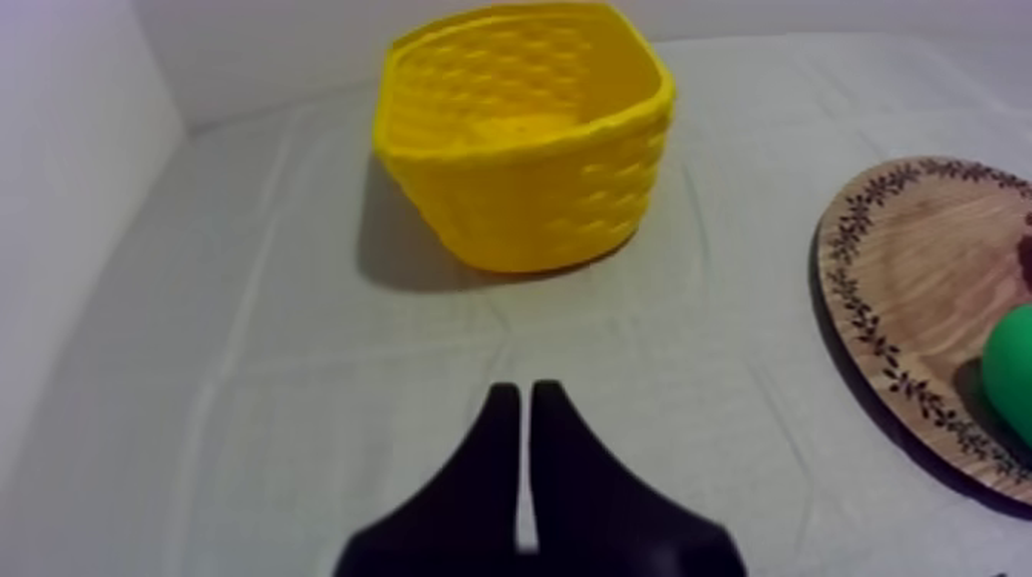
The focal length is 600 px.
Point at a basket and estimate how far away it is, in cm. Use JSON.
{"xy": [530, 145], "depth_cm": 32.1}
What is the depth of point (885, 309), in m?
0.329
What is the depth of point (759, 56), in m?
0.616
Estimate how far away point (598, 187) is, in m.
0.355
